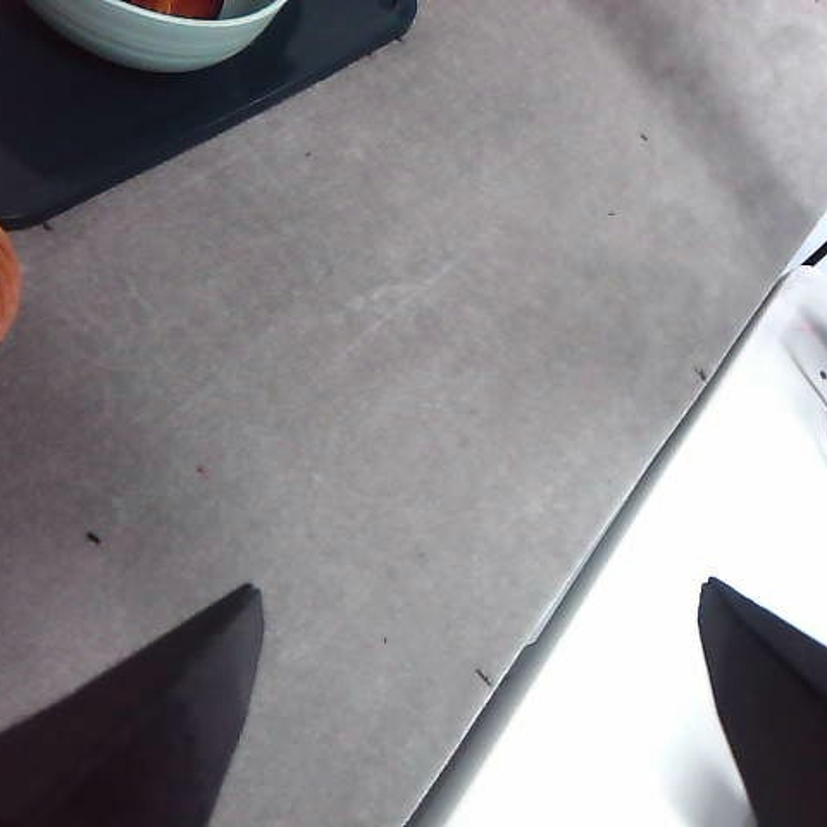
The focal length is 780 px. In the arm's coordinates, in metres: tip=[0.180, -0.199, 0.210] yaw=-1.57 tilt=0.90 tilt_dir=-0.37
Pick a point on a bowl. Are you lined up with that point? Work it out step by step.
Bowl: pixel (150, 26)
Going straight down, the gripper lands at: (264, 715)
Offset right in the picture ≈ -0.082 m
Offset up in the picture ≈ 0.225 m
Picture right, in the arm's axes = (cos(yaw), sin(yaw)) = (cos(-1.57), sin(-1.57)) = (0.001, -1.000)
Picture up, in the arm's axes = (-sin(yaw), cos(yaw)) = (1.000, 0.001)
Move = offset right * picture right + offset up * picture up = -0.082 * (0.001, -1.000) + 0.225 * (1.000, 0.001) = (0.225, 0.082) m
Target = tip + move = (0.180, -0.199) + (0.225, 0.082) = (0.405, -0.117) m
Distance to move = sqrt(0.225^2 + 0.082^2) = 0.239 m
Lined up (within 0.02 m)? 0.239 >= 0.02, so no
